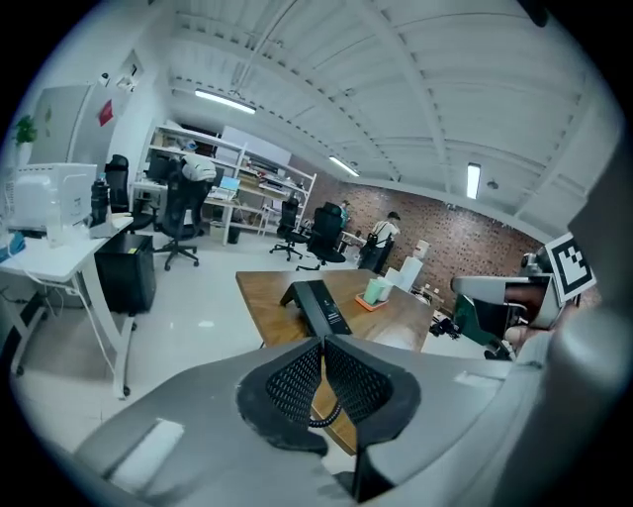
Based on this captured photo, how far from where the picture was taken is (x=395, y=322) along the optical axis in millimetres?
525

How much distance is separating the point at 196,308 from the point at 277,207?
2.613 m

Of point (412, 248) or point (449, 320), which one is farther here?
point (412, 248)

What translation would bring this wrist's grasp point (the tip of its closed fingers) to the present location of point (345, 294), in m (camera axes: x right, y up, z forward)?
(0.107, -0.116, 0.519)

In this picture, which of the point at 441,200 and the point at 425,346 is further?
the point at 441,200

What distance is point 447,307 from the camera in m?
2.567

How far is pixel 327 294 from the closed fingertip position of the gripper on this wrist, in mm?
318

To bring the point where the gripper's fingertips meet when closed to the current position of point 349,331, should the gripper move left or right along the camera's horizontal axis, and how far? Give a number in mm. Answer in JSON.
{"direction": "right", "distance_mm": 73}

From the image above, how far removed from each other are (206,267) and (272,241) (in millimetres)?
1879

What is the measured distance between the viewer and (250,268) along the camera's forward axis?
1.902m

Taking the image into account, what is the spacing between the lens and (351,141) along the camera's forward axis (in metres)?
2.819

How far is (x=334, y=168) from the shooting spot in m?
4.347

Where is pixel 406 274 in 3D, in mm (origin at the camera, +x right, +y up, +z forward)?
(1911, -416, 2956)

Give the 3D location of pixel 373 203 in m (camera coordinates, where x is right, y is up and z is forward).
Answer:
(1.577, 1.516, 4.057)

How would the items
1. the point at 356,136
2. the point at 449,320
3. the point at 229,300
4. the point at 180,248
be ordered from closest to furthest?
the point at 229,300 < the point at 180,248 < the point at 449,320 < the point at 356,136

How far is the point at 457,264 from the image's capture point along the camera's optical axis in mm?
2513

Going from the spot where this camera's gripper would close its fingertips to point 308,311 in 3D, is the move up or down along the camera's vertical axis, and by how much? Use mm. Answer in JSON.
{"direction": "down", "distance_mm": 84}

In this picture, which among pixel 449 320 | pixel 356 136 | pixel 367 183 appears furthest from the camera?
pixel 367 183

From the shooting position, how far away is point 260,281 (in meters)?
0.491

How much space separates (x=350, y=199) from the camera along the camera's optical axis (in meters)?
4.615

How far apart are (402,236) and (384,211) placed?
0.862 metres

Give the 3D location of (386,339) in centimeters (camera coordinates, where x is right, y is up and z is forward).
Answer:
(21.5, -26.8, 41.8)

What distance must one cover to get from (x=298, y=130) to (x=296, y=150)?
0.572 m

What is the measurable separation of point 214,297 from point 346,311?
1.278 meters

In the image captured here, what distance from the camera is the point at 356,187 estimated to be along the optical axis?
14.805 feet

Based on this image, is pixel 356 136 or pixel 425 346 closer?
pixel 425 346

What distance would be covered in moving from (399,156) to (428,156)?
67.1 cm
